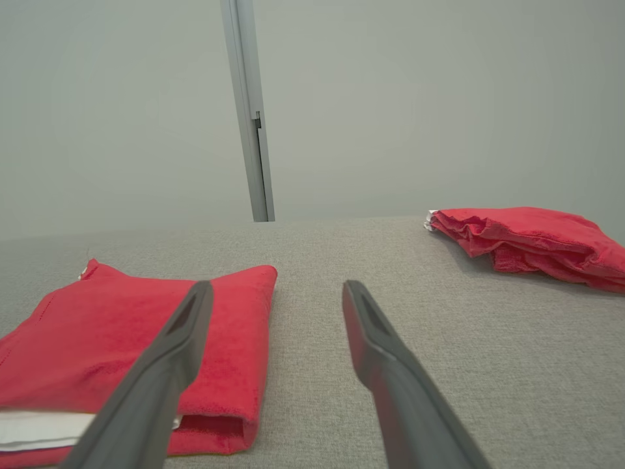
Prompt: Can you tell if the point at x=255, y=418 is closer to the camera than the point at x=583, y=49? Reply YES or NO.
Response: YES.

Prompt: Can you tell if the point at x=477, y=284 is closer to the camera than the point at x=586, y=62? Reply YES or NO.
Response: YES.

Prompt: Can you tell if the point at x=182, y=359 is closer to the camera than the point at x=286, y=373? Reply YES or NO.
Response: YES.

